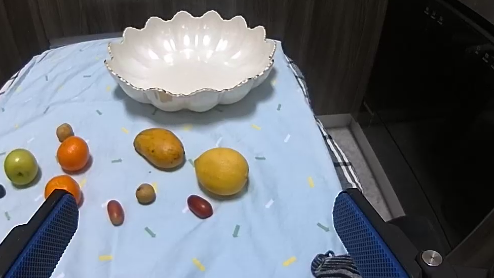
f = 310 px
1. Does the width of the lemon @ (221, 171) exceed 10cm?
no
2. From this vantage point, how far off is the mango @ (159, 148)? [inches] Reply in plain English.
The z-distance from the camera to the mango @ (159, 148) is 15.0in.
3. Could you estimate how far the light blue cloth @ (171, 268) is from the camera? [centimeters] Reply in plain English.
The camera sees the light blue cloth @ (171, 268) at a depth of 27.8cm.
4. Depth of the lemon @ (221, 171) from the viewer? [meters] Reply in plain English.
The camera sees the lemon @ (221, 171) at a depth of 0.331m.
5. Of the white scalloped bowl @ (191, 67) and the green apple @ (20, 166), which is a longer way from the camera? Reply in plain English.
Given the white scalloped bowl @ (191, 67) and the green apple @ (20, 166), the farther one from the lens is the white scalloped bowl.
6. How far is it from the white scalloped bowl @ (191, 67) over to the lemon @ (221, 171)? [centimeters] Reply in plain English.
The segment joining the white scalloped bowl @ (191, 67) and the lemon @ (221, 171) has a length of 29.0cm.
